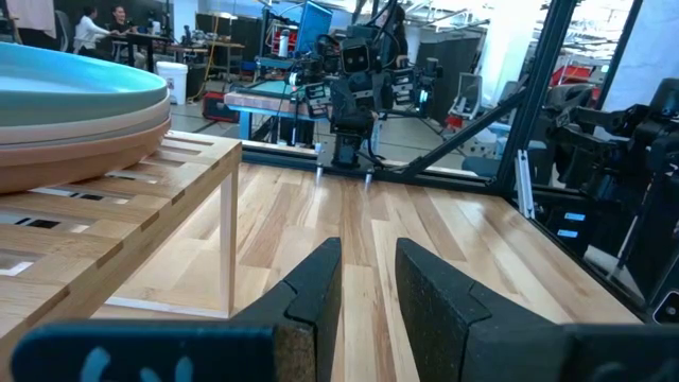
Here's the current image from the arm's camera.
Query: am i left of the teal plate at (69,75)
Answer yes or no.
Result: No.
Query: Need the vertical delta between the gripper's pointing axis and the teal plate in tool coordinates.
Result: Moving 52 mm up aligns it.
Query: Quick check: fingertips to the teal plate, along the approach axis, how far?
Result: The teal plate is 169 mm ahead.
